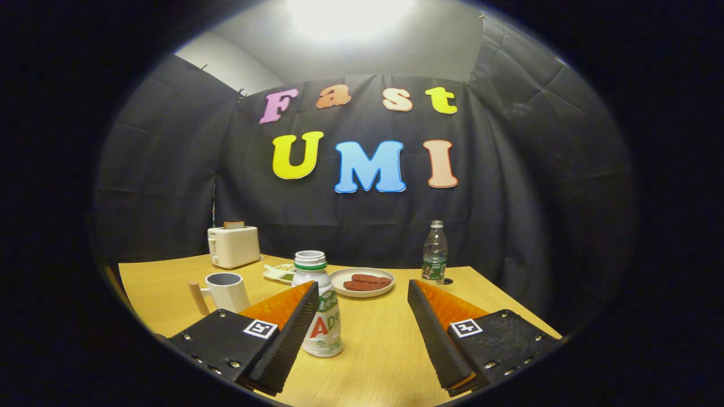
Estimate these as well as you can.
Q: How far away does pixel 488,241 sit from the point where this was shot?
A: Pixel 488,241 is at a depth of 27.7 inches.
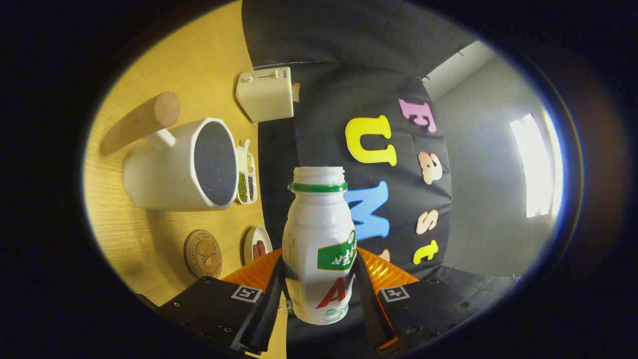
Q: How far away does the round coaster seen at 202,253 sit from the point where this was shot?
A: The round coaster seen at 202,253 is at a depth of 6.1 inches.
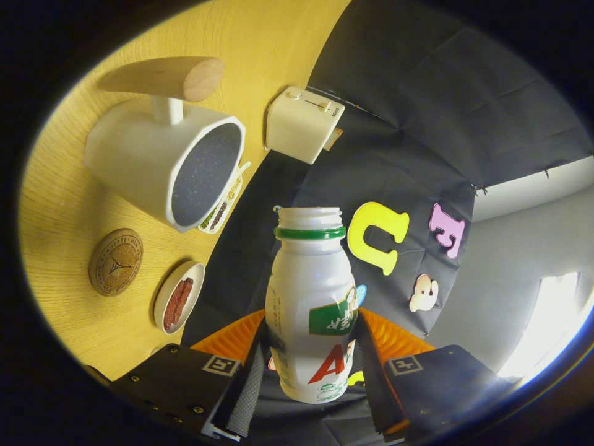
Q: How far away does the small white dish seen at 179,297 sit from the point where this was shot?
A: The small white dish seen at 179,297 is at a depth of 13.3 inches.
